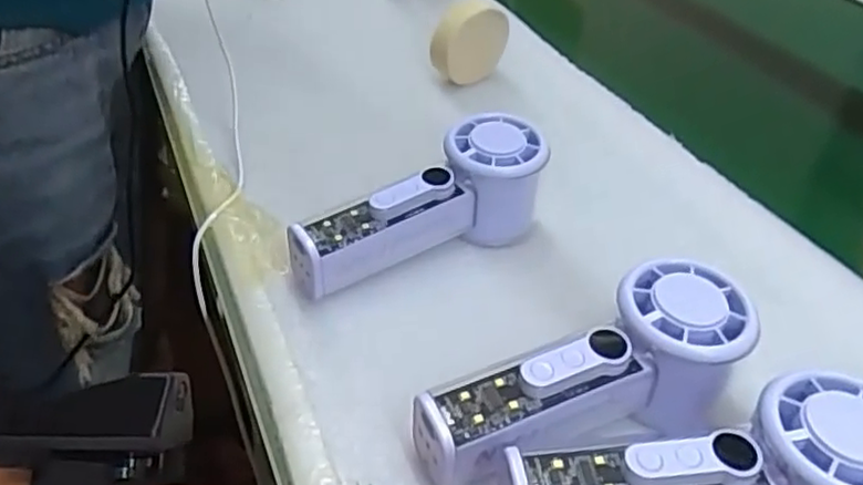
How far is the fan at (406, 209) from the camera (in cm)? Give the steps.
Opposite edges: (287, 235), (550, 157)
Real span: about 15.1 cm
Apparent span = sqrt((550 - 287)^2 + (235 - 157)^2) = 274 px
Focal length: about 730 px
Distance = focal length * real span / apparent span = 730 * 15.1 / 274 = 40.2 cm
